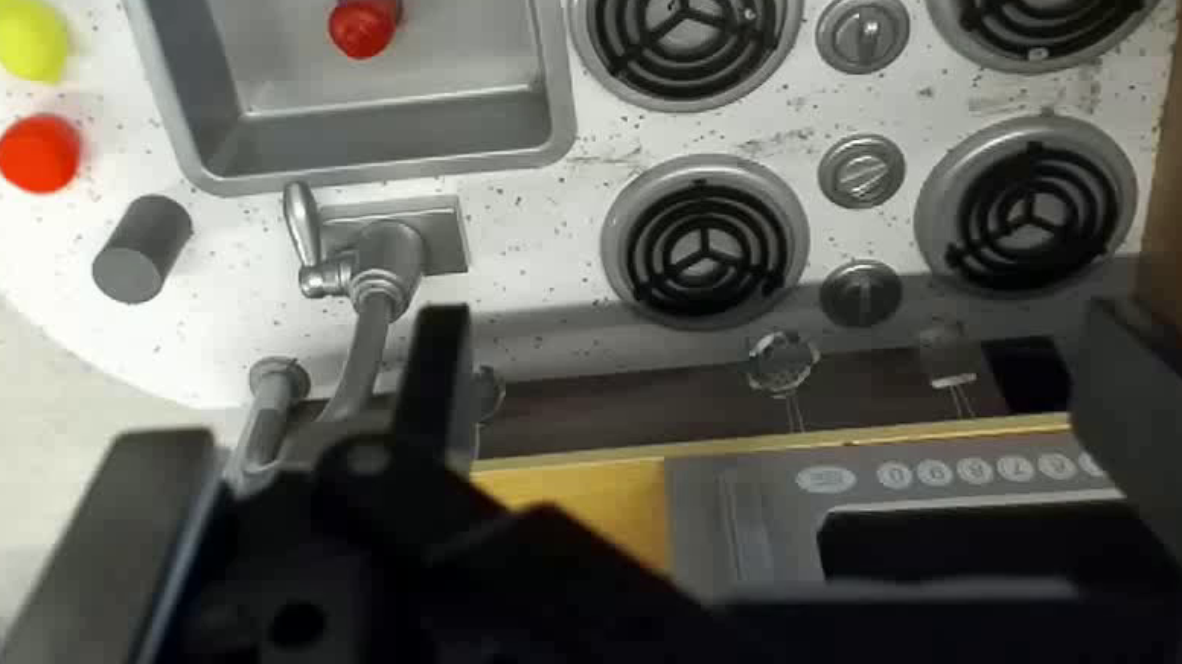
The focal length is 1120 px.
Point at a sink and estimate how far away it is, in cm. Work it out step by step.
Pixel: (544, 34)
Edges: (144, 63), (561, 13)
Apparent span = sqrt((561 - 144)^2 + (63 - 13)^2) = 420 px
Actual span ≈ 24.9 cm
Distance from the camera = focal length * actual span / apparent span = 1120 * 24.9 / 420 = 66.4 cm
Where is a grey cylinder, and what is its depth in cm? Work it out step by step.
Pixel: (140, 249)
Edges: (112, 297), (174, 201)
Apparent span = sqrt((174 - 112)^2 + (297 - 201)^2) = 114 px
Actual span ≈ 7.2 cm
Distance from the camera = focal length * actual span / apparent span = 1120 * 7.2 / 114 = 70.7 cm
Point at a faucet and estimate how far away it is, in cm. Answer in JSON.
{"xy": [384, 268], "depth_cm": 65.8}
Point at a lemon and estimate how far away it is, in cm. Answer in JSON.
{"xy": [28, 34], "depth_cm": 62.2}
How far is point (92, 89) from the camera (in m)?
0.668
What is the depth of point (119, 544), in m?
0.099
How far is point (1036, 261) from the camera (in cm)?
71.9
